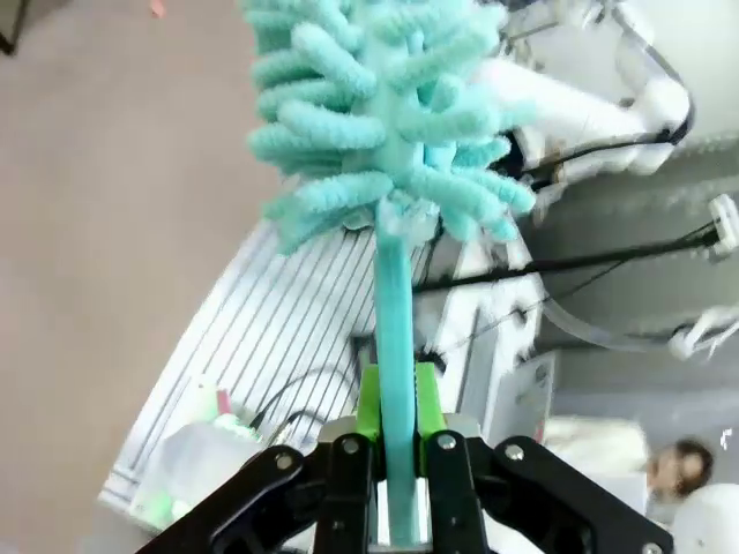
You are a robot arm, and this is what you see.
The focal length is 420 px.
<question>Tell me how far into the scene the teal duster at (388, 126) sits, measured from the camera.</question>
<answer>3.8in</answer>
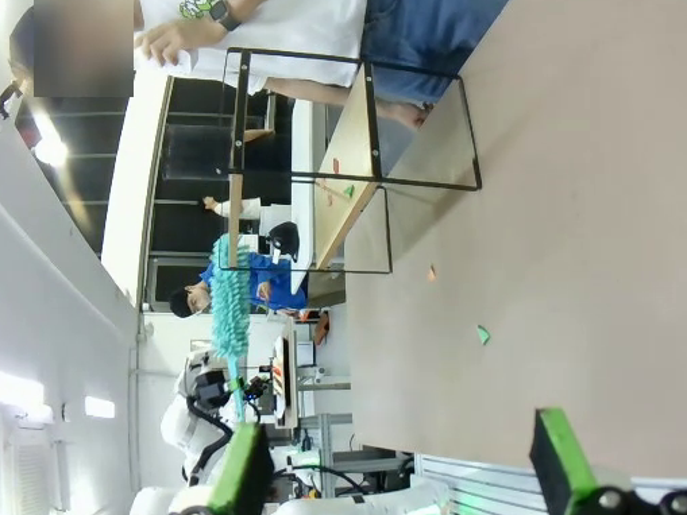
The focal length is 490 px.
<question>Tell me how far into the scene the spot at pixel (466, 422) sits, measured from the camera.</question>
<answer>26.4in</answer>
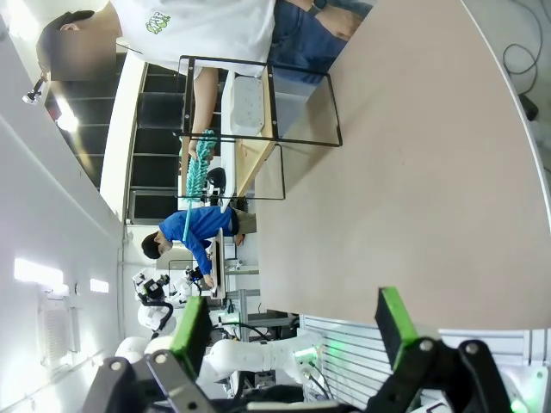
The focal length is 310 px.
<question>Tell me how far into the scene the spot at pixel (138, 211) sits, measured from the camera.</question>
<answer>199.2in</answer>
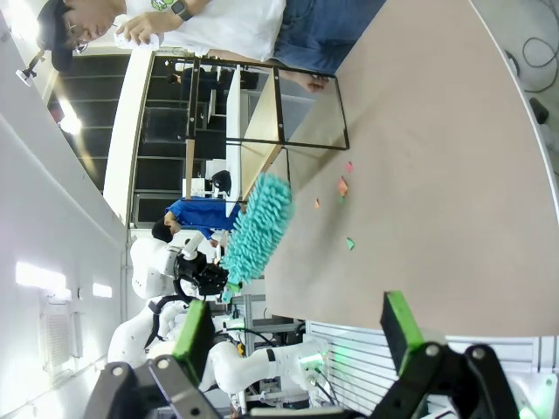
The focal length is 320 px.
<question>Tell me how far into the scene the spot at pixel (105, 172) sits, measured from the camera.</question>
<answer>185.7in</answer>
